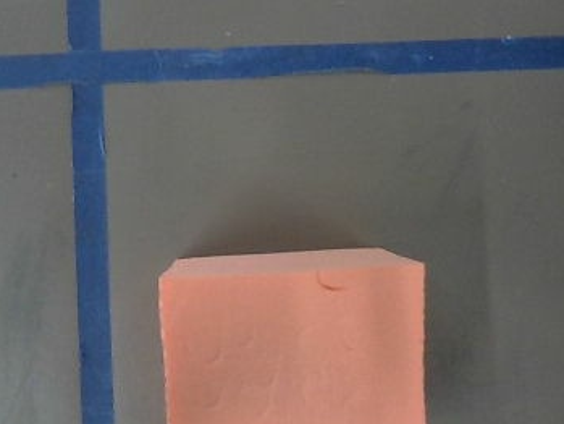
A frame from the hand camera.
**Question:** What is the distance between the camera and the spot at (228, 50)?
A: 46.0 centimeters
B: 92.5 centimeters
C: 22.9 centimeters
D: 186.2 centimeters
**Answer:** C

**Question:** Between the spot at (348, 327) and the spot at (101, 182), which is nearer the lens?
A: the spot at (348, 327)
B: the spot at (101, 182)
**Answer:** A

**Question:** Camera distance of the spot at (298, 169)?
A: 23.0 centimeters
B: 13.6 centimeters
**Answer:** A

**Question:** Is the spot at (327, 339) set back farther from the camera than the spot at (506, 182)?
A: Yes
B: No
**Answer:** B

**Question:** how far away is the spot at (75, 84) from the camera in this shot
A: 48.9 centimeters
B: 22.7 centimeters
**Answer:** B

